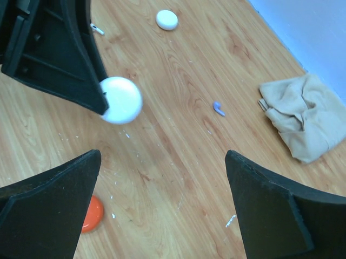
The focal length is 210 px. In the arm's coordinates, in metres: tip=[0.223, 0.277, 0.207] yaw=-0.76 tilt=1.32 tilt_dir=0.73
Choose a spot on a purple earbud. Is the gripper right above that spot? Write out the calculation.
Purple earbud: pixel (218, 108)
Going straight down, the gripper lands at: (131, 193)
Error right in the image ~ 0.157 m
Error up in the image ~ 0.169 m
Image right, in the arm's axes = (cos(yaw), sin(yaw)) = (cos(-0.76), sin(-0.76)) = (0.725, -0.689)
Image up, in the arm's axes = (-sin(yaw), cos(yaw)) = (0.689, 0.725)
Move = error right * image right + error up * image up = 0.157 * (0.725, -0.689) + 0.169 * (0.689, 0.725) = (0.230, 0.014) m
Goal = tip + move = (0.223, 0.277) + (0.230, 0.014) = (0.453, 0.291) m
Length of the move = sqrt(0.230**2 + 0.014**2) = 0.230 m
Lined up (within 0.02 m)? 0.230 >= 0.02, so no
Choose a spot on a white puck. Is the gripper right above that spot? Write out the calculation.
White puck: pixel (166, 19)
Going straight down, the gripper lands at: (131, 193)
Error right in the image ~ 0.044 m
Error up in the image ~ 0.366 m
Image right, in the arm's axes = (cos(yaw), sin(yaw)) = (cos(-0.76), sin(-0.76)) = (0.725, -0.689)
Image up, in the arm's axes = (-sin(yaw), cos(yaw)) = (0.689, 0.725)
Move = error right * image right + error up * image up = 0.044 * (0.725, -0.689) + 0.366 * (0.689, 0.725) = (0.284, 0.235) m
Goal = tip + move = (0.223, 0.277) + (0.284, 0.235) = (0.507, 0.512) m
Length of the move = sqrt(0.284**2 + 0.235**2) = 0.369 m
Lined up (within 0.02 m)? 0.369 >= 0.02, so no
